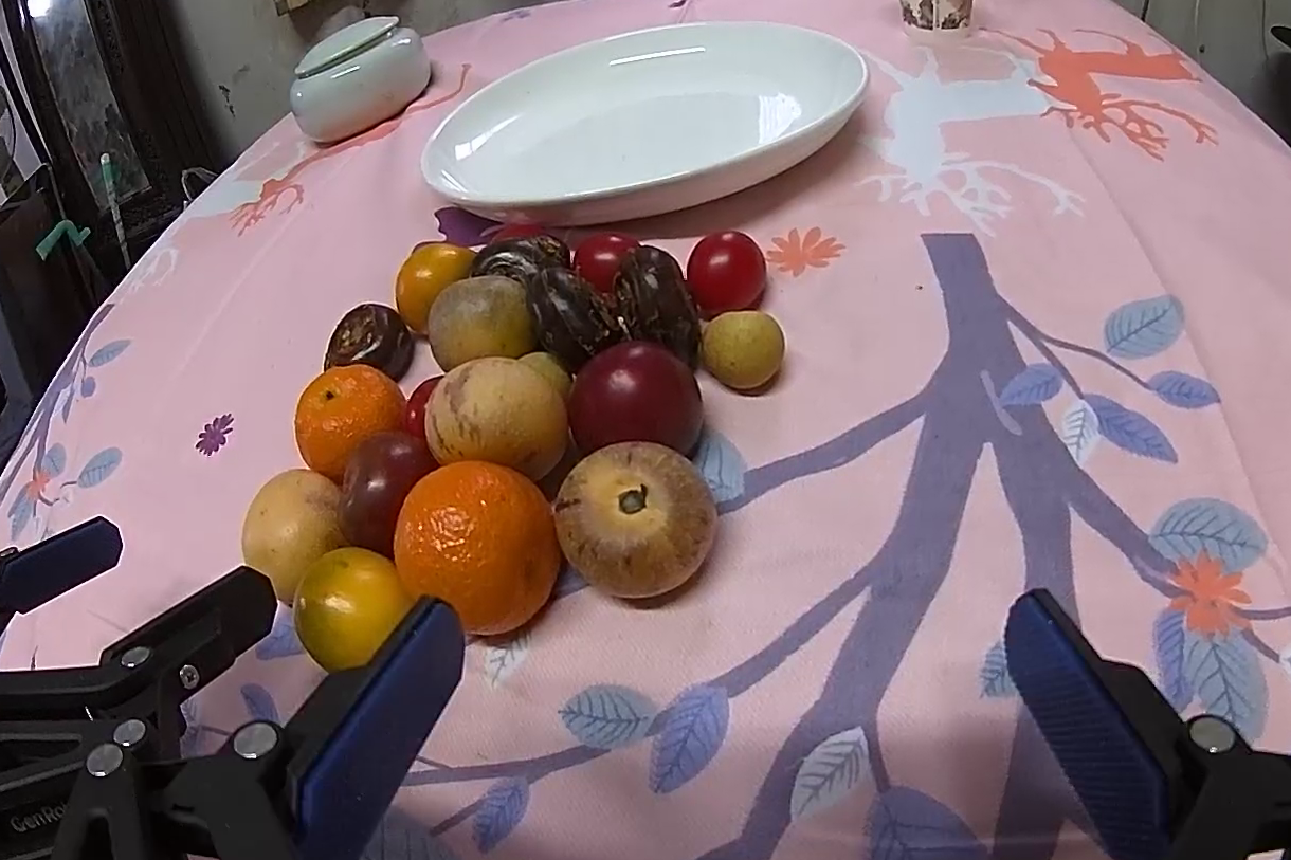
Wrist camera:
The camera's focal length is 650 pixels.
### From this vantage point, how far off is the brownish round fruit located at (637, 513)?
15.9 centimeters

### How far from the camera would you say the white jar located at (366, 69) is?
43.4 centimeters

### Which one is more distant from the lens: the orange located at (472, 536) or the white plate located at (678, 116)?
the white plate

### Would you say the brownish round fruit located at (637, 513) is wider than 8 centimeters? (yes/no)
no

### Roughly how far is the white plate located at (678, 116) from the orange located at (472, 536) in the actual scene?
29.9 centimeters

